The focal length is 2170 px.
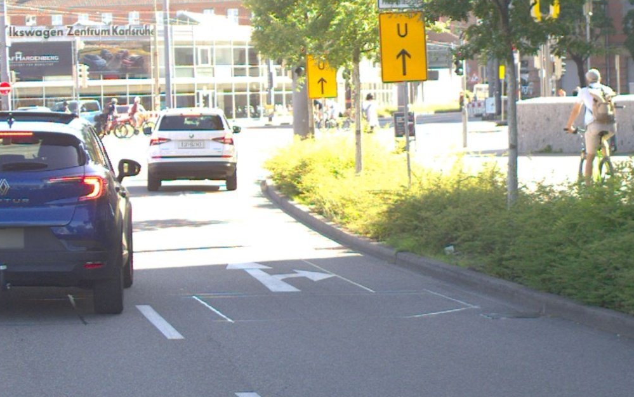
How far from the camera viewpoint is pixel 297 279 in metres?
20.2

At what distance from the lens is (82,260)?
16.2 meters

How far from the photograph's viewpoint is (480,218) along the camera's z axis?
22.4 metres

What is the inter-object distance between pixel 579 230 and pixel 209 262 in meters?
6.74

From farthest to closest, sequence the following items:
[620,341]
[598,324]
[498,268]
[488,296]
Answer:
[498,268], [488,296], [598,324], [620,341]

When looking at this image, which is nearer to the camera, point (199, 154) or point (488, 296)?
point (488, 296)

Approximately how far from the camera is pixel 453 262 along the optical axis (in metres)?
21.2

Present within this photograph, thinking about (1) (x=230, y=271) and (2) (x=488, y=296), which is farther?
(1) (x=230, y=271)

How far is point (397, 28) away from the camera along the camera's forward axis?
2733 cm

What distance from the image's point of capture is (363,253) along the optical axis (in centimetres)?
2438

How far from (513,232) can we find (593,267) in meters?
3.75

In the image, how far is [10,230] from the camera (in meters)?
16.2

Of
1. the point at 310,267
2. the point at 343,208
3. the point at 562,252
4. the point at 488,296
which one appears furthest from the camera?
the point at 343,208

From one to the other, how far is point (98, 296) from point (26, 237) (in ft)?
2.30

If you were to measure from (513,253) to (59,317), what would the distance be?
470cm

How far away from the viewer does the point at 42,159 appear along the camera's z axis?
53.7ft

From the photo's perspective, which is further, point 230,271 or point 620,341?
point 230,271

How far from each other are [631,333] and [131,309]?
3.85 metres

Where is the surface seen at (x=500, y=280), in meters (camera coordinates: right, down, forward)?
(1.60, 0.71, 19.15)

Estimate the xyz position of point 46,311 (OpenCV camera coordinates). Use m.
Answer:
(-2.17, 0.90, 17.42)

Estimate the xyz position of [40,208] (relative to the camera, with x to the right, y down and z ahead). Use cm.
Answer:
(-207, 8, 1626)

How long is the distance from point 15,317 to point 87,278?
0.91 metres

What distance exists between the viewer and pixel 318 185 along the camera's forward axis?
3558cm
